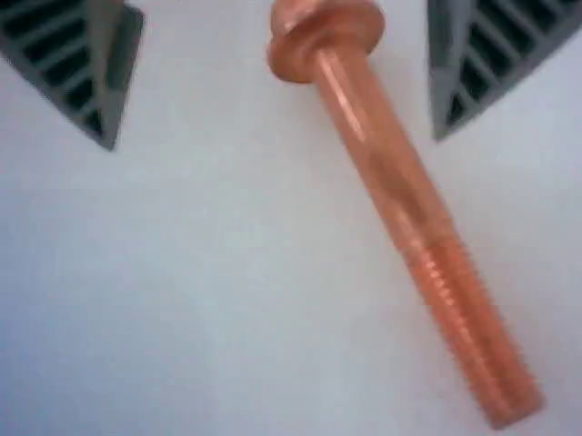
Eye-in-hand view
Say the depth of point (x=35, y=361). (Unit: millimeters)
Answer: about 183 mm
